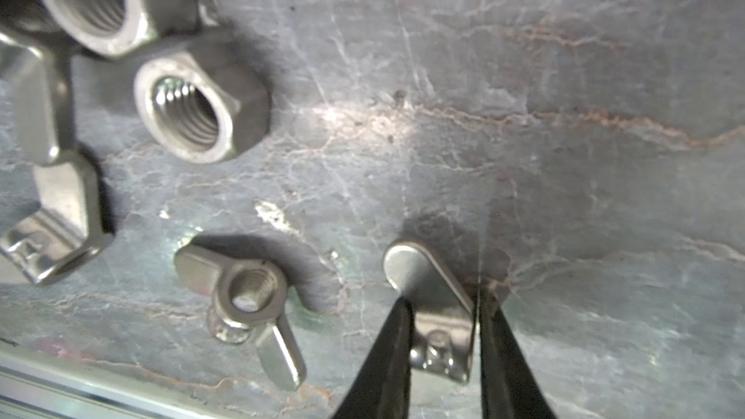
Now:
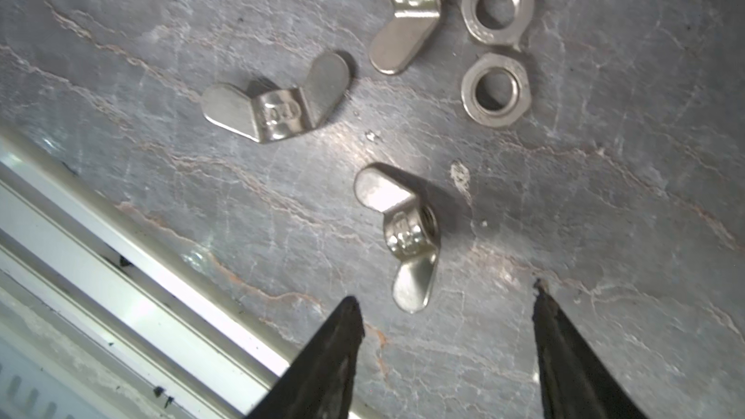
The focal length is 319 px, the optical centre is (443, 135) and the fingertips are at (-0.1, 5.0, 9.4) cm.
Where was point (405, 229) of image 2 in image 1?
[217, 319]
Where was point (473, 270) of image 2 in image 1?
[359, 306]
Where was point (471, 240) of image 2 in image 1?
[334, 277]
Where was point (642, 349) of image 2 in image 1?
[612, 323]
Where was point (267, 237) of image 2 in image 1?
[169, 341]
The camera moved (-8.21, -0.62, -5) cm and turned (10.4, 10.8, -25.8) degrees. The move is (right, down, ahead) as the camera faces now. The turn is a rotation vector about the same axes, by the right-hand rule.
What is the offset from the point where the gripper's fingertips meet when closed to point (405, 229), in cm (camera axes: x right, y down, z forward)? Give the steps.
In image 1: (217, 319)
Lens distortion: small
Corrected for the turn = (217, 319) rotated by (-10.4, -10.8, 25.8) degrees = (-22, 275)
Parallax in x = -22 - 405 = -427 px
Pixels from centre = -22 - 443 = -465 px
Depth = (focal length * move right - pixels from centre * move ahead) / parallax = (319 * (-8.21) - (-465) * (-5)) / (-427) = (-2618.99 - 2325) / (-427) = -4943.99 / (-427) = 11.6 cm
Right of the camera: about -1.4 cm
Down from the camera: about 3.2 cm
Offset = (right, down, depth) - fingertips = (-1.4, 3.2, 11.6) - (-0.1, 5.0, 9.4) = (-1.3, -1.8, 2.2) cm
Between the fingers? no
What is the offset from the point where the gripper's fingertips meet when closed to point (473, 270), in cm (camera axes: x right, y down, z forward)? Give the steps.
In image 1: (359, 306)
Lens distortion: small
Corrected for the turn = (359, 306) rotated by (-10.4, -10.8, 25.8) degrees = (179, 326)
Parallax in x = 179 - 473 = -294 px
Pixels from centre = 179 - 443 = -264 px
Depth = (focal length * move right - pixels from centre * move ahead) / parallax = (319 * (-8.21) - (-264) * (-5)) / (-294) = (-2618.99 - 1320) / (-294) = -3938.99 / (-294) = 13.4 cm
Right of the camera: about 1.3 cm
Down from the camera: about 5.3 cm
Offset = (right, down, depth) - fingertips = (1.3, 5.3, 13.4) - (-0.1, 5.0, 9.4) = (1.4, 0.3, 4.0) cm
Between the fingers? no
